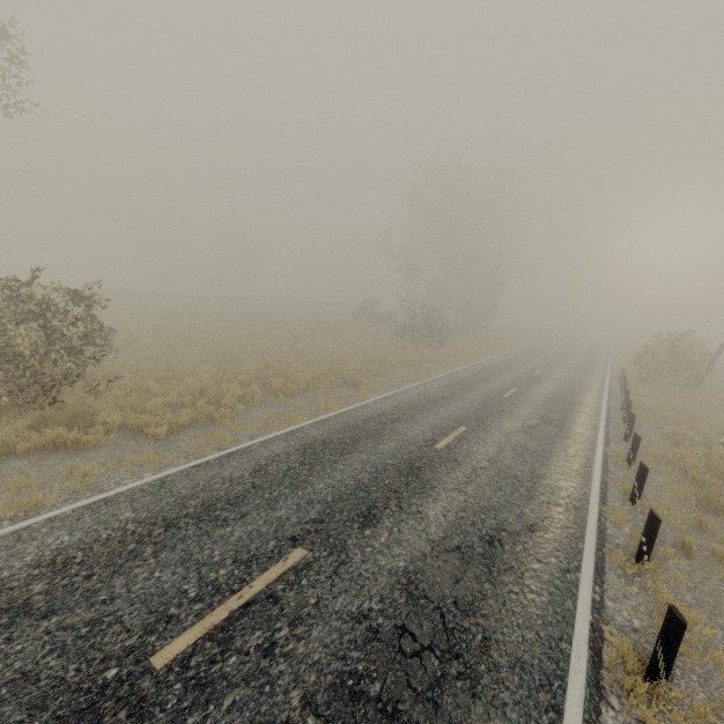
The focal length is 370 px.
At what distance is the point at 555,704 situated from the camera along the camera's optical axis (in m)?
3.92

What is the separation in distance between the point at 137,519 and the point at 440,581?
4802 millimetres

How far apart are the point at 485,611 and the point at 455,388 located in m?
12.2

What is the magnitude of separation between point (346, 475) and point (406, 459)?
5.79 feet

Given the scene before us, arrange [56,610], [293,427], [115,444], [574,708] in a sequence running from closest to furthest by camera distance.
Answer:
1. [574,708]
2. [56,610]
3. [115,444]
4. [293,427]

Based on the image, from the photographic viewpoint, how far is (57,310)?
10.7m

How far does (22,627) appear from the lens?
13.1 ft

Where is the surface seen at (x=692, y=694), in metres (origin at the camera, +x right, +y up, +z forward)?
(3.92, -3.95, 4.37)

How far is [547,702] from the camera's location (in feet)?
12.9

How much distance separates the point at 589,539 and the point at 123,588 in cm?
756

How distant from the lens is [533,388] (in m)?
18.3

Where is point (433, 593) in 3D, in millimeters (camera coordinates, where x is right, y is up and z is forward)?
(982, -3200, 5079)

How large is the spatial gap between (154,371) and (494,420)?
12905 mm

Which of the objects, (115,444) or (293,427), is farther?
(293,427)

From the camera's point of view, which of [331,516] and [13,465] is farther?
[13,465]

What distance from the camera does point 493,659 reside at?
4.28m

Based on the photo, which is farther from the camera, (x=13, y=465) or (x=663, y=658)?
(x=13, y=465)

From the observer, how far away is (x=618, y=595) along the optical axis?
5755mm

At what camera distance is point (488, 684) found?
401 centimetres

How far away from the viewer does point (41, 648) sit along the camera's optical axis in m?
3.79

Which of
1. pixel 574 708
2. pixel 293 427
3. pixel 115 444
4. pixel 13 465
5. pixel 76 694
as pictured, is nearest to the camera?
pixel 76 694

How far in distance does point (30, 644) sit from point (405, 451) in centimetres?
722
